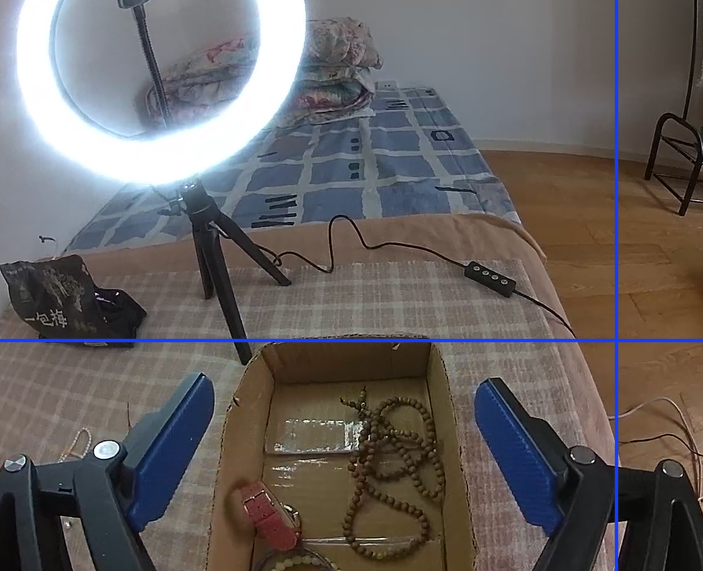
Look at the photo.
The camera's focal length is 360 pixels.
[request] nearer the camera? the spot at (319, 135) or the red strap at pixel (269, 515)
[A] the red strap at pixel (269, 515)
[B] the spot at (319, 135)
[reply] A
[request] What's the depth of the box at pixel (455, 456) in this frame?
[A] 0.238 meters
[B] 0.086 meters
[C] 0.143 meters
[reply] A
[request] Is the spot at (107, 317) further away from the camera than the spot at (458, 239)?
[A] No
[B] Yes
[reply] A
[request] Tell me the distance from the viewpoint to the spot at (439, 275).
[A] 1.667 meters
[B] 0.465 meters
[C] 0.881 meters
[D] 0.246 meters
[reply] B
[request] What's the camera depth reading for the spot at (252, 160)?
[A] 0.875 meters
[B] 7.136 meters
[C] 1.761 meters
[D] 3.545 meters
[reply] A
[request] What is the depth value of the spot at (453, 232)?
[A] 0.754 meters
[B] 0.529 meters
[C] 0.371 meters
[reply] B
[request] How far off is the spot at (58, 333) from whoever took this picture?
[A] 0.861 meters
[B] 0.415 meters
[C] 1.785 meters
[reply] B
